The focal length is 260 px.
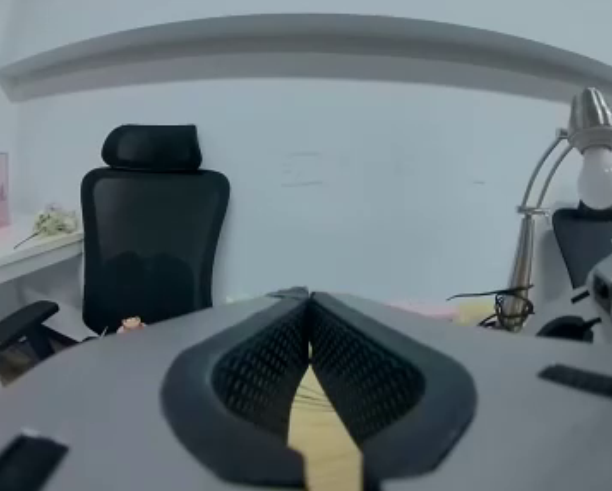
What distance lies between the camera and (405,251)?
2.876 ft

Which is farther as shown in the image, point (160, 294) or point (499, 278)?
point (499, 278)

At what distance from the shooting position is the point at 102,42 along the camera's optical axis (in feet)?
1.968

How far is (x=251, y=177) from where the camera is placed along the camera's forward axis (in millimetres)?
830

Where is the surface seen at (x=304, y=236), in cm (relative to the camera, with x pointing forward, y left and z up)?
(88.1, 0.6, 3.1)

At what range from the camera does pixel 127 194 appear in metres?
0.741

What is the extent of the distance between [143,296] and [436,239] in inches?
38.34

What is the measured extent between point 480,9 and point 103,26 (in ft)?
4.214

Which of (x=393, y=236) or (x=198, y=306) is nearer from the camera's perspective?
(x=198, y=306)

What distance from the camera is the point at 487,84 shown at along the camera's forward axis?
2.213 feet

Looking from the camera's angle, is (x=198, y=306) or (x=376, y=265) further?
(x=376, y=265)

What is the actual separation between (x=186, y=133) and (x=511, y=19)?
114.8 centimetres

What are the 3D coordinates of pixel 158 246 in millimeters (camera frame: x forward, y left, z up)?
(760, 457, -20)

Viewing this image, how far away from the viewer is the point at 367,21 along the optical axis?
0.548m

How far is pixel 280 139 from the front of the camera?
78.6 centimetres

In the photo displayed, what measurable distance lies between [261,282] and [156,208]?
43.4 cm

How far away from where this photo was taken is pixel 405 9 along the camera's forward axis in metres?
0.500

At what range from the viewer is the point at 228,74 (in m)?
0.724

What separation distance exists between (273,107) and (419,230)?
649 mm

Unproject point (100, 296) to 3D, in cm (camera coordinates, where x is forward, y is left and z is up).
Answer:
(72.5, 64.5, -19.7)

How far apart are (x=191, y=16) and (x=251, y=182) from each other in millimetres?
574
